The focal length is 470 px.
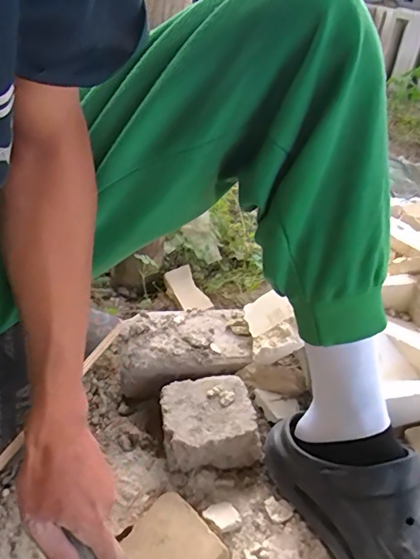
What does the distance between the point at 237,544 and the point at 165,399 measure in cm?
17.0

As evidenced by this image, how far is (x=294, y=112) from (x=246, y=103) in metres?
0.039

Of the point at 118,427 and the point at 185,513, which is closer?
the point at 185,513

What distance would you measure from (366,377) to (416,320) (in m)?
0.270

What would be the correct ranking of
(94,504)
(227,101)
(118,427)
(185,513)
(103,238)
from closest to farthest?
(227,101)
(94,504)
(103,238)
(185,513)
(118,427)

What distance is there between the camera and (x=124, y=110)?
1.274 ft

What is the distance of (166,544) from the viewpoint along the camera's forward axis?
47.9 cm

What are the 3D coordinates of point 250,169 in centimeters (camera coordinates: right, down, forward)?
(3.4, -9.3, 38.9)

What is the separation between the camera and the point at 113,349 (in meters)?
0.697

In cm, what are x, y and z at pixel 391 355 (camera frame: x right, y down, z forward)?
(24.1, 10.1, 62.3)

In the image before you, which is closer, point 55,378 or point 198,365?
point 55,378

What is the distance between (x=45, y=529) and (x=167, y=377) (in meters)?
0.239

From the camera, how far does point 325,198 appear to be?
392 millimetres

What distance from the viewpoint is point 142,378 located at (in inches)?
24.11

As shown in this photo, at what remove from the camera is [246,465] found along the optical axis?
0.560 metres

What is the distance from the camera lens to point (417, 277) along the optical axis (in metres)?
0.687

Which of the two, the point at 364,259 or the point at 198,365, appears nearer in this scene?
the point at 364,259

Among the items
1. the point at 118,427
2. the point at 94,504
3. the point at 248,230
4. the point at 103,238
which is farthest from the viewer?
the point at 248,230

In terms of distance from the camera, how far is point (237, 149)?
1.276 feet

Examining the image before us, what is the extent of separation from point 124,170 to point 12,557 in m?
0.391

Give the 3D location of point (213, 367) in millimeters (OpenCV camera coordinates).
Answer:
(5, 114, 620)

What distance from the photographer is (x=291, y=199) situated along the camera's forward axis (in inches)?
15.49

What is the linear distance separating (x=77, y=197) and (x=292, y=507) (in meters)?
0.396
